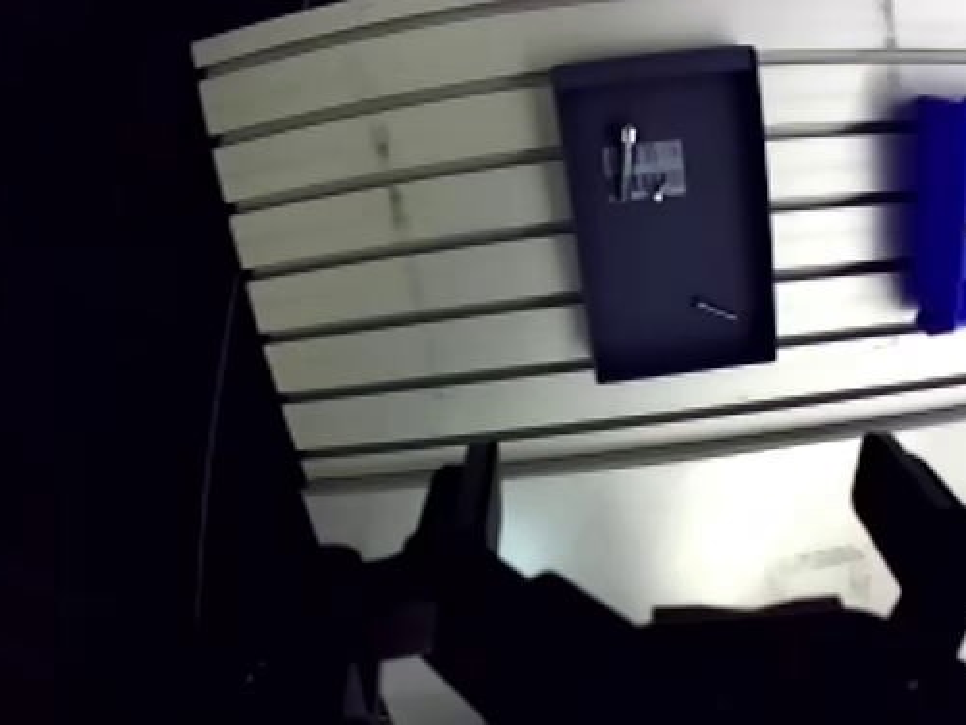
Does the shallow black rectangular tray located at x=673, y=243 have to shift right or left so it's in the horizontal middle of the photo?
left

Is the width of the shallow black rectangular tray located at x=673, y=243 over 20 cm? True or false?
false

